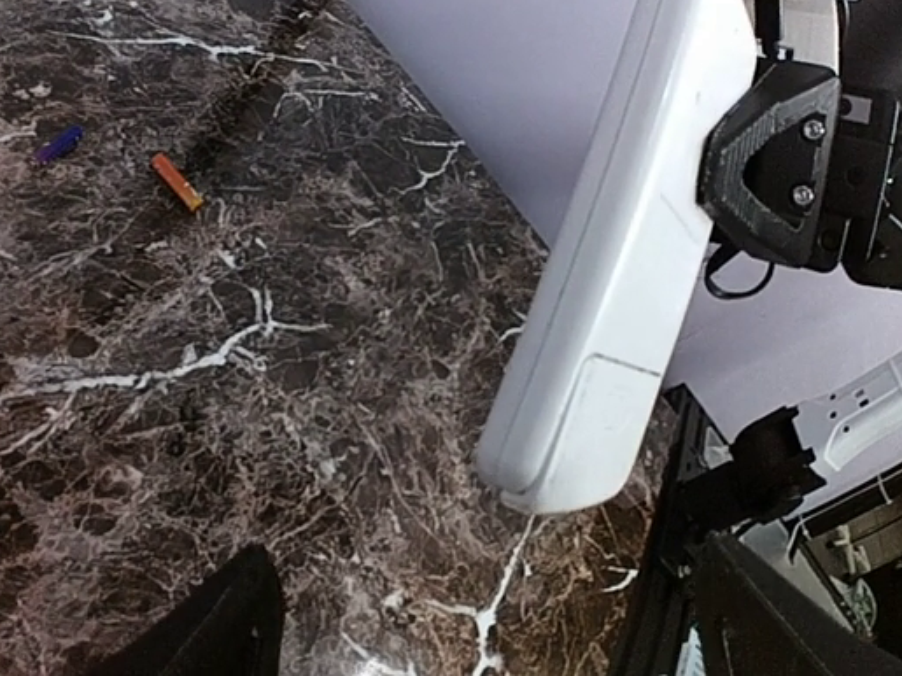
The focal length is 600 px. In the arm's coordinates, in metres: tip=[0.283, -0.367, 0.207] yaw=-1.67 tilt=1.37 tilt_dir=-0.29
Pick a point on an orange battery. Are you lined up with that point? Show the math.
Orange battery: pixel (177, 183)
Where the gripper would land if lowered straight down: (165, 662)
Error right in the picture: about -0.087 m
Error up in the picture: about 0.249 m
Picture right, in the arm's axes = (cos(yaw), sin(yaw)) = (cos(-1.67), sin(-1.67)) = (-0.099, -0.995)
Picture up, in the arm's axes = (-sin(yaw), cos(yaw)) = (0.995, -0.099)
Move = error right * picture right + error up * picture up = -0.087 * (-0.099, -0.995) + 0.249 * (0.995, -0.099) = (0.256, 0.062) m
New position = tip + move = (0.283, -0.367) + (0.256, 0.062) = (0.539, -0.305) m
Distance to move = sqrt(0.256^2 + 0.062^2) = 0.263 m
Lined up (within 0.02 m)? 0.263 >= 0.02, so no
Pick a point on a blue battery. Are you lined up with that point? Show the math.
Blue battery: pixel (55, 147)
Where the gripper would land if lowered straight down: (165, 662)
Error right in the picture: about -0.159 m
Error up in the picture: about 0.213 m
Picture right, in the arm's axes = (cos(yaw), sin(yaw)) = (cos(-1.67), sin(-1.67)) = (-0.099, -0.995)
Picture up, in the arm's axes = (-sin(yaw), cos(yaw)) = (0.995, -0.099)
Move = error right * picture right + error up * picture up = -0.159 * (-0.099, -0.995) + 0.213 * (0.995, -0.099) = (0.228, 0.137) m
New position = tip + move = (0.283, -0.367) + (0.228, 0.137) = (0.511, -0.230) m
Distance to move = sqrt(0.228^2 + 0.137^2) = 0.266 m
Lined up (within 0.02 m)? 0.266 >= 0.02, so no
